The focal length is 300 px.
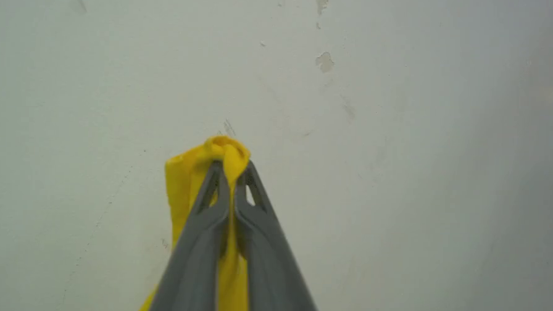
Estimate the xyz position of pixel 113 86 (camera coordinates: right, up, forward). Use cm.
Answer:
(-10.5, 4.4, 18.6)

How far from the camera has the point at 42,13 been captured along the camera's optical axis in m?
0.16

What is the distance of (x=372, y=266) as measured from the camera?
285 millimetres

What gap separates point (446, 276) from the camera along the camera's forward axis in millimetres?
328

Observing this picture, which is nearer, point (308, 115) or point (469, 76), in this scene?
point (308, 115)

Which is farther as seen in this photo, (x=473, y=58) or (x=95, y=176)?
(x=473, y=58)

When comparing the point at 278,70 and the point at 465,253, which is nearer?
the point at 278,70

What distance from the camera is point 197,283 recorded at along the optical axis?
0.211 ft

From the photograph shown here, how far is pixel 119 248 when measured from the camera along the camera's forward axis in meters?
0.19

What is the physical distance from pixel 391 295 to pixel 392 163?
0.12 meters

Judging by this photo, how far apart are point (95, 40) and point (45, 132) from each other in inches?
2.56

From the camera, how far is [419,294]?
1.027ft

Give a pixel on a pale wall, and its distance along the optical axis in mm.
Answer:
(33, 31), 160 mm

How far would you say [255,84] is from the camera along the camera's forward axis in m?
0.23

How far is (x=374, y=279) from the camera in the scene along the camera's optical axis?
28.7 centimetres

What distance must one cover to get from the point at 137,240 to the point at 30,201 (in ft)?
0.23

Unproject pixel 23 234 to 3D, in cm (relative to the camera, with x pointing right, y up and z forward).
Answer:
(-15.0, -4.8, 16.9)
